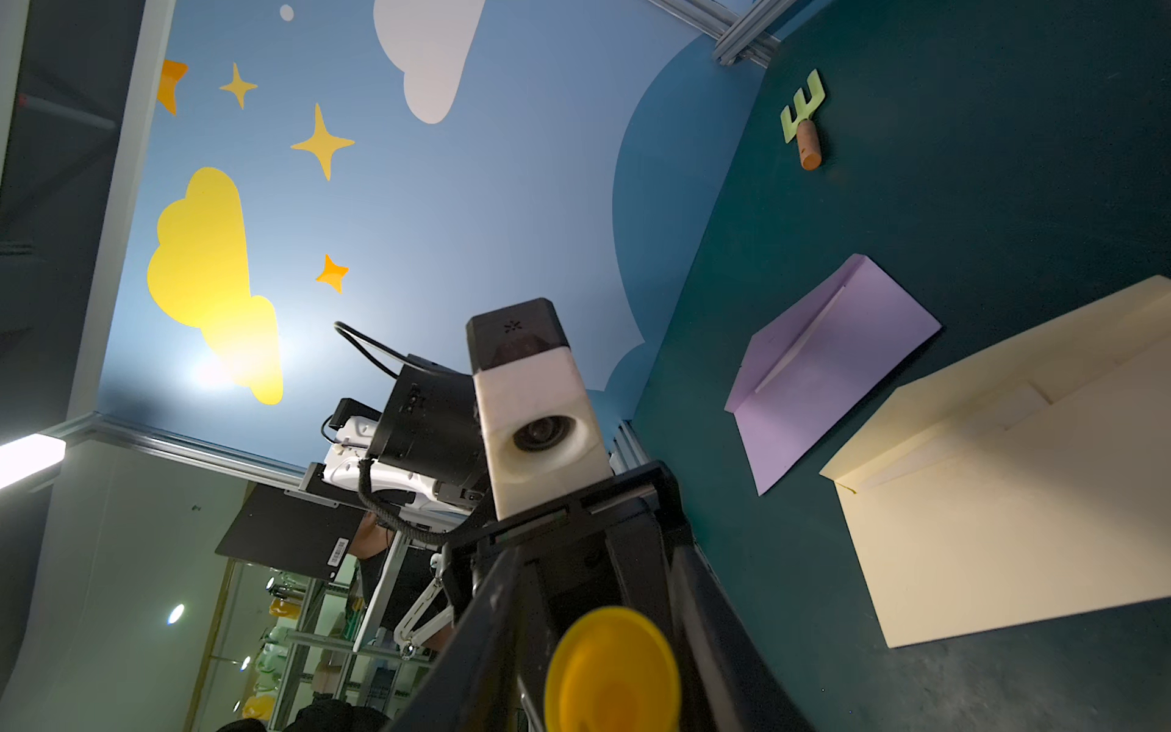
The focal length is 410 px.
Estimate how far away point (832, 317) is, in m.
0.41
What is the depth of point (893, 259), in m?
0.36
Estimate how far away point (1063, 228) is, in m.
0.25
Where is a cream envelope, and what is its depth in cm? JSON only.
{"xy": [1006, 468], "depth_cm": 24.2}
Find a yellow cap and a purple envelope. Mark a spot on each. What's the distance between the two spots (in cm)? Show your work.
Yellow cap: at (612, 682), depth ~ 7.6 cm
Purple envelope: at (819, 357), depth ~ 40.6 cm
Difference in the image plane ~ 23.1 cm
Depth difference = 40.6 - 7.6 = 33.0 cm
Total distance = sqrt(difference in the image plane**2 + depth difference**2) = sqrt(23.1**2 + 33.0**2) = 40.3 cm
